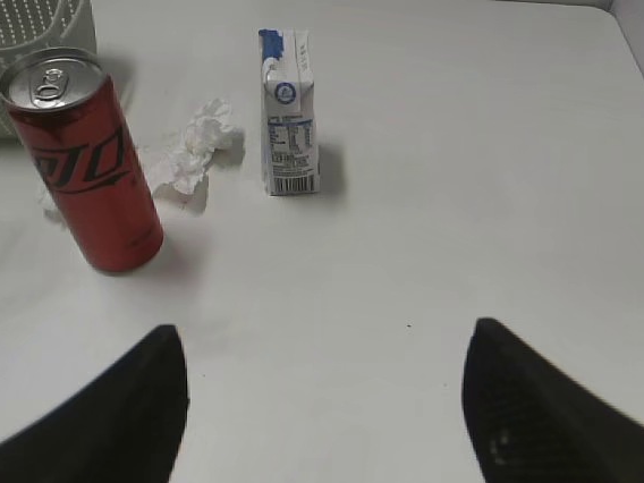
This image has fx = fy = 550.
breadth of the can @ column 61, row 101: 0.052 m.
